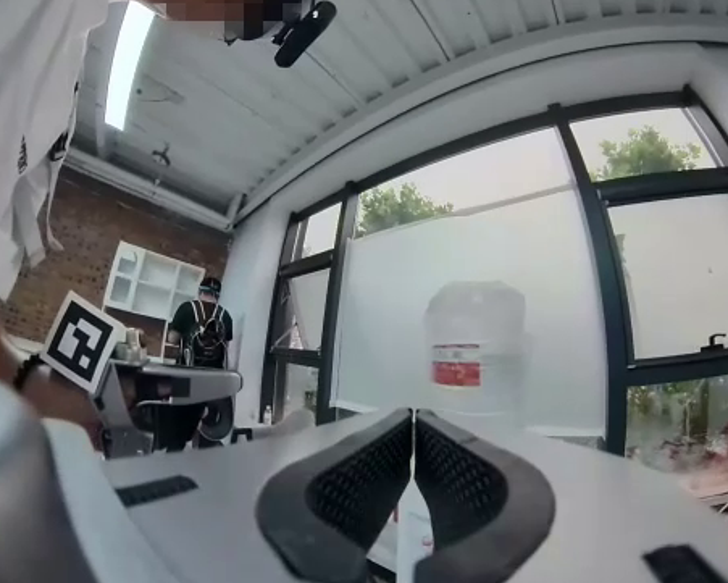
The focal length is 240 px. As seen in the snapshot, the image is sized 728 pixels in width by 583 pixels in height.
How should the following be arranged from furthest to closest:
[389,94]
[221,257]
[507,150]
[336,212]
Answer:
[221,257] → [336,212] → [389,94] → [507,150]

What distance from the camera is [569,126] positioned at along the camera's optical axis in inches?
34.22

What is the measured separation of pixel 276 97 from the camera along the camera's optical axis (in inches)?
61.80

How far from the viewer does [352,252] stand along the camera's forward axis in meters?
1.928

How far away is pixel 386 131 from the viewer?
4.928 feet

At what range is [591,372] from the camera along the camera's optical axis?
27.22 inches

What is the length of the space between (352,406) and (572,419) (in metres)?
1.289

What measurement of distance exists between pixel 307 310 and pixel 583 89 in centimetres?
259.1

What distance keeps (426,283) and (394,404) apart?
2.430ft

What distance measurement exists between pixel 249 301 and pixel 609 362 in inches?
102.63

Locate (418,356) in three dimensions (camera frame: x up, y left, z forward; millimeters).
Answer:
(-363, -298, 1306)

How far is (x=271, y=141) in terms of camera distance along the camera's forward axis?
6.652ft

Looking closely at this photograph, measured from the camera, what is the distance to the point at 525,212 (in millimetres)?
1046

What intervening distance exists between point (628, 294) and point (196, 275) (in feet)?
11.851

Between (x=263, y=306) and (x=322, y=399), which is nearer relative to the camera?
(x=322, y=399)

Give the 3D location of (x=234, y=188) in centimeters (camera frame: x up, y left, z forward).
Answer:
(121.2, 158.3, 275.1)

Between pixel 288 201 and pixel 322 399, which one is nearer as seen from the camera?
pixel 322 399

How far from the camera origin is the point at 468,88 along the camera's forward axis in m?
1.104

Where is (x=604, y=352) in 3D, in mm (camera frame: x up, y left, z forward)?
(-256, -947, 663)

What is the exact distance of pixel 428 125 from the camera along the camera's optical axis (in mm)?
1376

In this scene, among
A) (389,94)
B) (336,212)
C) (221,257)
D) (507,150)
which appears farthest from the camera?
(221,257)

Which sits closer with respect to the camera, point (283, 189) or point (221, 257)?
point (283, 189)

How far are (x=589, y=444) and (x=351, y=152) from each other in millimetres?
2276
